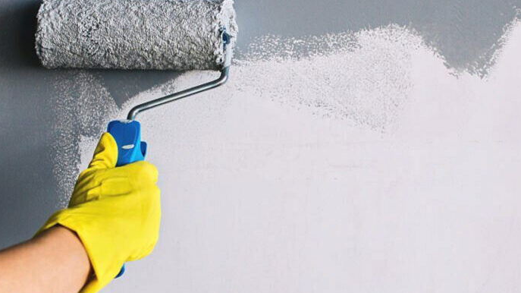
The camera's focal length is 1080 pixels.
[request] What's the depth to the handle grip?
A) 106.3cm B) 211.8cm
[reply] A
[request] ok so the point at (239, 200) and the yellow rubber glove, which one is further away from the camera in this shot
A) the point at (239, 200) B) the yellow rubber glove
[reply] A
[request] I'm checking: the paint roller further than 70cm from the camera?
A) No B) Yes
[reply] B
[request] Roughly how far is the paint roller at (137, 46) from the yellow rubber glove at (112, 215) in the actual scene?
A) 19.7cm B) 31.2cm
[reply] A
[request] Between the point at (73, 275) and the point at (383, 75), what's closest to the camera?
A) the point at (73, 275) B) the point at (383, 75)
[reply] A
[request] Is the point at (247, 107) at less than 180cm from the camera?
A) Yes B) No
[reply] A
